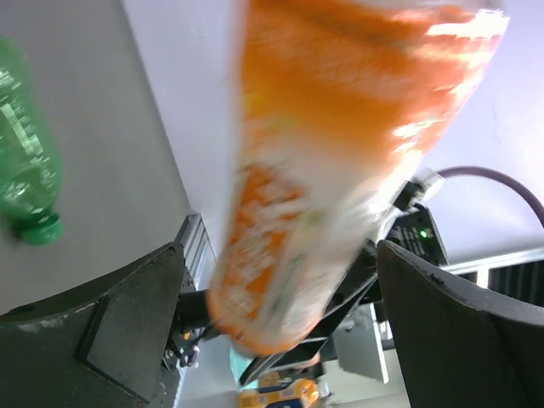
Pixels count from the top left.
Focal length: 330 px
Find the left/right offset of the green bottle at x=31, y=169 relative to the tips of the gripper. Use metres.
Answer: Left 0.190 m
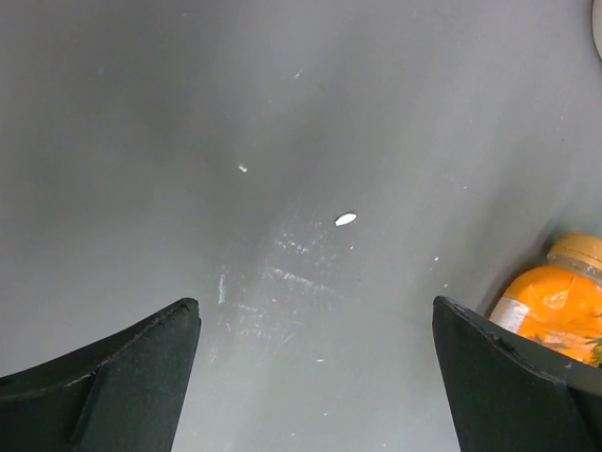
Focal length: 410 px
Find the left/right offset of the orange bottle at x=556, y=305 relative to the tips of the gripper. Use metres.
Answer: Right 0.145 m
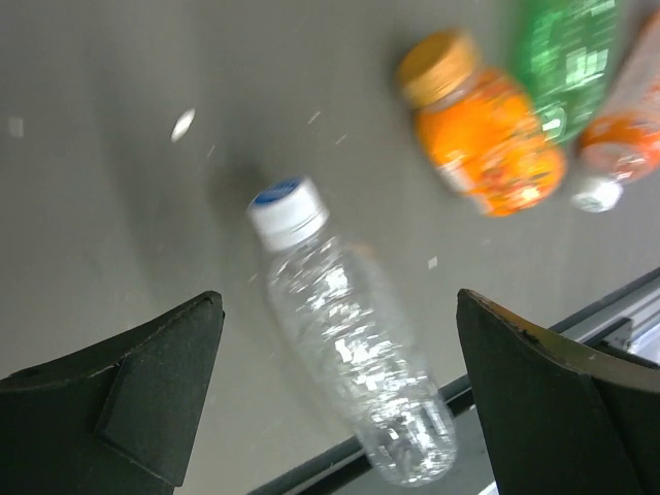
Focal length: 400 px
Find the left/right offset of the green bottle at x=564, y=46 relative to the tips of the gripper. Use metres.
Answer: Right 0.147 m
